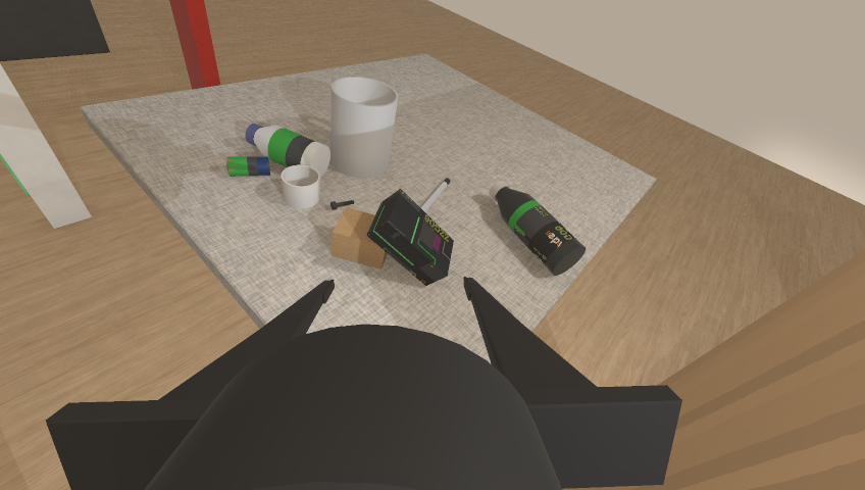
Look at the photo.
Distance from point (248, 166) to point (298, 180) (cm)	6 cm
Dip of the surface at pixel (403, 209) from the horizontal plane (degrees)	36°
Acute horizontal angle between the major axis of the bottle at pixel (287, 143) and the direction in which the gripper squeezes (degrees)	24°
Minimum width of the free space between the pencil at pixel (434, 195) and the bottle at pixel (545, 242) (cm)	7 cm
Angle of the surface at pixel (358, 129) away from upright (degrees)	0°
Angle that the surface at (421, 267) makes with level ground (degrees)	90°
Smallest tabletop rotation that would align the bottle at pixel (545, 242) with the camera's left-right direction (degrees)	59°
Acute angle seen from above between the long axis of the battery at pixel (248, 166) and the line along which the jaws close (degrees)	17°
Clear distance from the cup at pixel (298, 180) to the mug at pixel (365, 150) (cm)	6 cm
